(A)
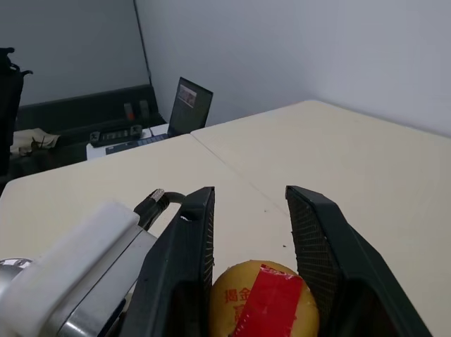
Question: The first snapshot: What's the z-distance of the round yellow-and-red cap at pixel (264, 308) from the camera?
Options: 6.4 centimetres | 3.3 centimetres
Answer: 6.4 centimetres

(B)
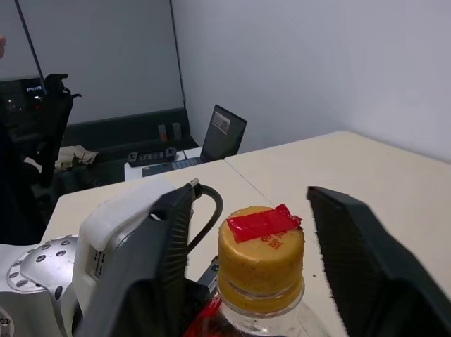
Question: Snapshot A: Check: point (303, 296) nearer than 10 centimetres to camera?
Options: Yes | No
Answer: Yes

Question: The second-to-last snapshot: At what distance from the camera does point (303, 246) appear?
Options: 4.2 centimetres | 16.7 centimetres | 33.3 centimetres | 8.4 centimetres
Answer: 8.4 centimetres

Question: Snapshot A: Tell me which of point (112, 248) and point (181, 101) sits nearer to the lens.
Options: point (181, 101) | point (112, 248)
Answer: point (112, 248)

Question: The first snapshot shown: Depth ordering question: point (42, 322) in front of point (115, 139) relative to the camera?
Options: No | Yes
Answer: Yes

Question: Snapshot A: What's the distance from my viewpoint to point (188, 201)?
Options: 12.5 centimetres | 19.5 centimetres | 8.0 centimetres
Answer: 8.0 centimetres

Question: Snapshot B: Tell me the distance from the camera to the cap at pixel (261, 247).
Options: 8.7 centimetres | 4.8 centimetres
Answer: 8.7 centimetres

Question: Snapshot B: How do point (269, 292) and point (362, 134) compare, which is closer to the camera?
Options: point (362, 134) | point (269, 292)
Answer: point (269, 292)

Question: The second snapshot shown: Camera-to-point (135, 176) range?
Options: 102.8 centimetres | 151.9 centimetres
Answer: 102.8 centimetres

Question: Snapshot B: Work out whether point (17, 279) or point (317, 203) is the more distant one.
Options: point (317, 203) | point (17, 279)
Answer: point (17, 279)

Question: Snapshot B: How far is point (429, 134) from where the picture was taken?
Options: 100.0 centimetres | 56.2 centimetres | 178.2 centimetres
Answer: 56.2 centimetres

